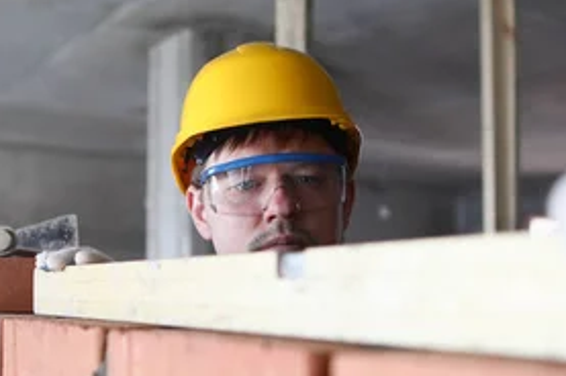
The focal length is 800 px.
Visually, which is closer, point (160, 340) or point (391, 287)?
point (391, 287)

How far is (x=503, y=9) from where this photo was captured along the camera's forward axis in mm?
3537

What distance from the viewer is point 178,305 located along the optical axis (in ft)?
3.06

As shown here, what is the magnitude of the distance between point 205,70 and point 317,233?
1.60 ft

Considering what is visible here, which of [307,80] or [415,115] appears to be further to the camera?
[415,115]

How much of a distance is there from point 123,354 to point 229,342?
20 cm

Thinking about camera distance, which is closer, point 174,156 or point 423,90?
point 174,156

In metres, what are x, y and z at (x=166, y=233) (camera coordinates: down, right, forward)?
(0.27, -0.68, 4.74)

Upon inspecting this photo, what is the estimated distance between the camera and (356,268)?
69 cm

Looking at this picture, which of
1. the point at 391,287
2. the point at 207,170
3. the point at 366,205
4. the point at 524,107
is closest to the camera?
the point at 391,287

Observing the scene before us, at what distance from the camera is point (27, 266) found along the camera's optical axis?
153cm

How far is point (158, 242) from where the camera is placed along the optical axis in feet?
15.9

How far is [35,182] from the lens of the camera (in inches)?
330

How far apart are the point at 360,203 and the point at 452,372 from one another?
10824 millimetres

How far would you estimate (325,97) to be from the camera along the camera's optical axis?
6.68 feet

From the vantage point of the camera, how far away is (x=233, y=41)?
4.98m

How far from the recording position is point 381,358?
21.9 inches

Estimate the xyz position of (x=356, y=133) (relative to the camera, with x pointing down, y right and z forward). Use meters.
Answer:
(-0.15, 0.20, 2.22)

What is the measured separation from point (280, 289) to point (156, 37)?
4420 millimetres

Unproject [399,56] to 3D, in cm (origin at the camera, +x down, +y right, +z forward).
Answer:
(-88, 79, 552)

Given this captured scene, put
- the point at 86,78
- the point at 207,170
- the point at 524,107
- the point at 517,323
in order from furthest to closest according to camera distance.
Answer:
the point at 524,107
the point at 86,78
the point at 207,170
the point at 517,323

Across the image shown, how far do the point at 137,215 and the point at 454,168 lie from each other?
4217 millimetres

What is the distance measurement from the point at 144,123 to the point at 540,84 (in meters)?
3.41
